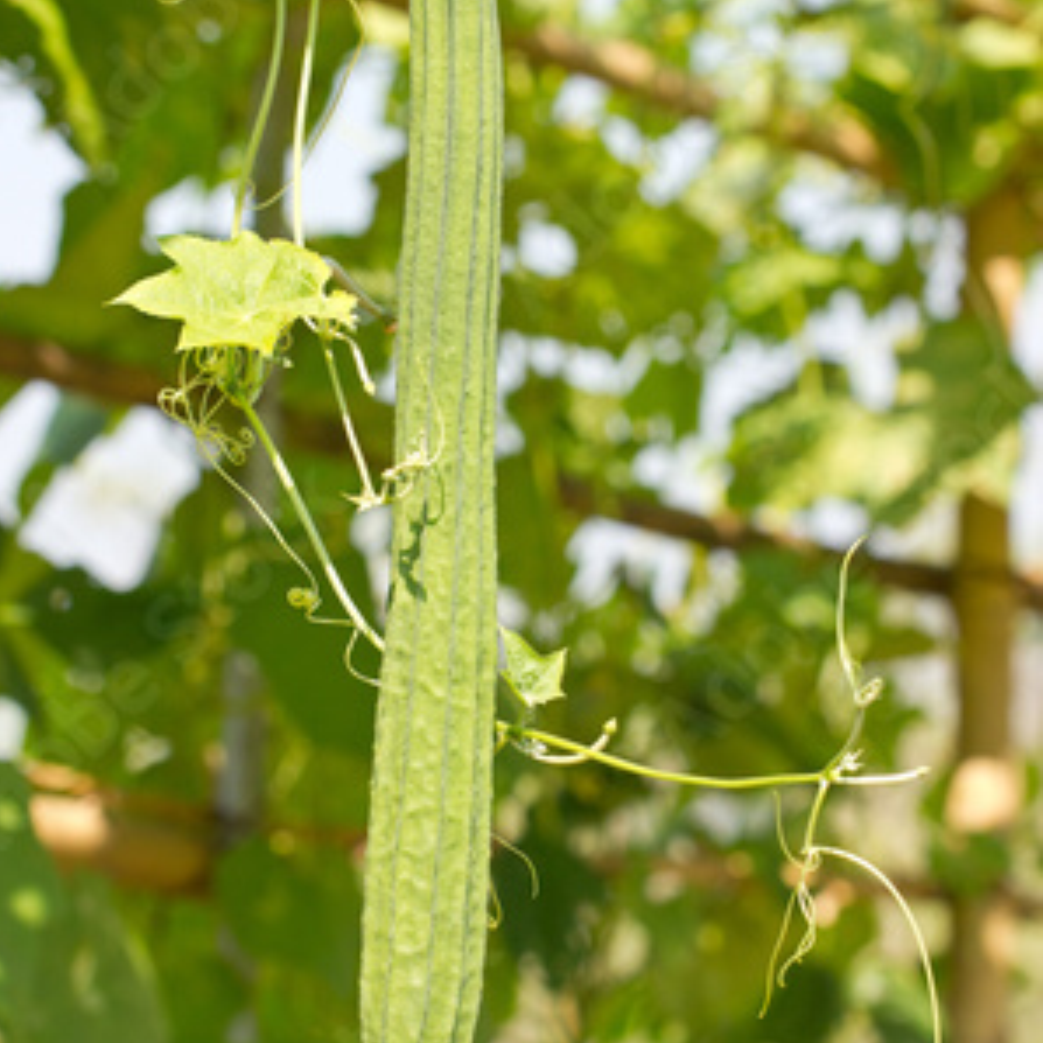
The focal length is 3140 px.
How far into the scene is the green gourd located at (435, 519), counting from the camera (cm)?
81.3
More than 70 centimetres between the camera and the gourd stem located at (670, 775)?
Yes.
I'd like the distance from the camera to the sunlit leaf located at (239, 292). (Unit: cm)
90.8
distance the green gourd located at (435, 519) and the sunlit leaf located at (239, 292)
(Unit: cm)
12.7
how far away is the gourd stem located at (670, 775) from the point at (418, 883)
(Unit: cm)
12.3
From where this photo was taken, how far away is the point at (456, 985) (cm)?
80.5
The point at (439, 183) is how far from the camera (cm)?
81.7
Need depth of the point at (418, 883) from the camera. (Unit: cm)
80.7
